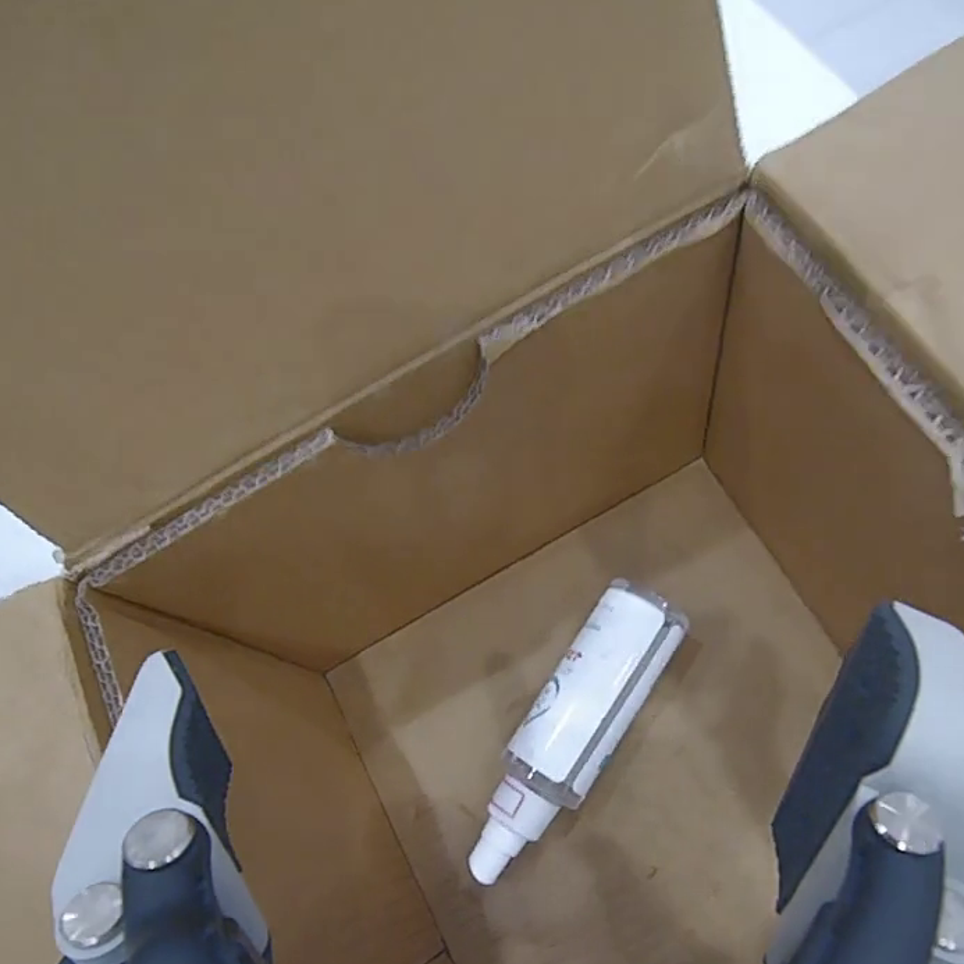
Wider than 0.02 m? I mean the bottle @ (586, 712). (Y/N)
Y
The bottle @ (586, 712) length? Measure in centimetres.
13.5
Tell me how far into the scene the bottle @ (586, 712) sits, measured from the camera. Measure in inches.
10.6
